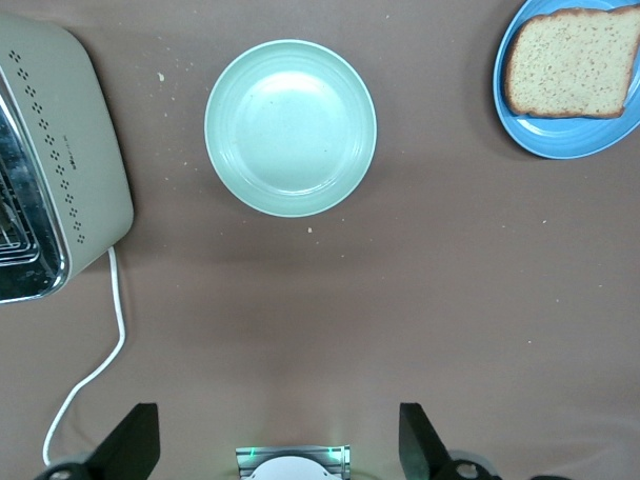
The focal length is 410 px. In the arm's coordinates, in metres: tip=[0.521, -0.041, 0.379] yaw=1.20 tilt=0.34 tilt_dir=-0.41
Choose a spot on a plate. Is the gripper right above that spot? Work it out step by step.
Plate: pixel (290, 115)
Spot straight below the gripper: (300, 181)
Offset right in the image: about -0.011 m
Offset up in the image: about 0.080 m
Image right, in the arm's axes = (cos(yaw), sin(yaw)) = (cos(1.20), sin(1.20)) = (0.362, 0.932)
Image up, in the arm's axes = (-sin(yaw), cos(yaw)) = (-0.932, 0.362)
Move = offset right * image right + offset up * image up = -0.011 * (0.362, 0.932) + 0.080 * (-0.932, 0.362) = (-0.079, 0.019) m
New position = tip + move = (0.521, -0.041) + (-0.079, 0.019) = (0.442, -0.022) m
Length of the move = sqrt((-0.079)^2 + 0.019^2) = 0.081 m
Lined up (within 0.02 m)? 0.081 >= 0.02, so no
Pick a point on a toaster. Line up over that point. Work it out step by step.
Toaster: pixel (48, 204)
Spot straight below the gripper: (300, 181)
Offset right in the image: about -0.212 m
Offset up in the image: about 0.027 m (as if seen from straight overhead; perspective puts the point's pixel below the landing spot)
Image right, in the arm's axes = (cos(yaw), sin(yaw)) = (cos(1.20), sin(1.20)) = (0.362, 0.932)
Image up, in the arm's axes = (-sin(yaw), cos(yaw)) = (-0.932, 0.362)
Move = offset right * image right + offset up * image up = -0.212 * (0.362, 0.932) + 0.027 * (-0.932, 0.362) = (-0.102, -0.188) m
New position = tip + move = (0.521, -0.041) + (-0.102, -0.188) = (0.419, -0.229) m
Length of the move = sqrt((-0.102)^2 + (-0.188)^2) = 0.214 m
Lined up to begin with (within 0.02 m)? 0.214 >= 0.02, so no
